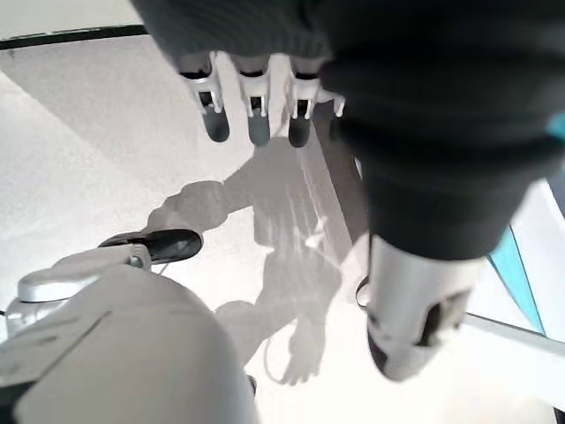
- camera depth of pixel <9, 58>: 50.7 cm.
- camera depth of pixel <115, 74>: 56.5 cm.
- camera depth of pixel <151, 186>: 56.5 cm.
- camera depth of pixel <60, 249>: 50.6 cm.
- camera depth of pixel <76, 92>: 53.9 cm.
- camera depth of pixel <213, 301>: 55.8 cm.
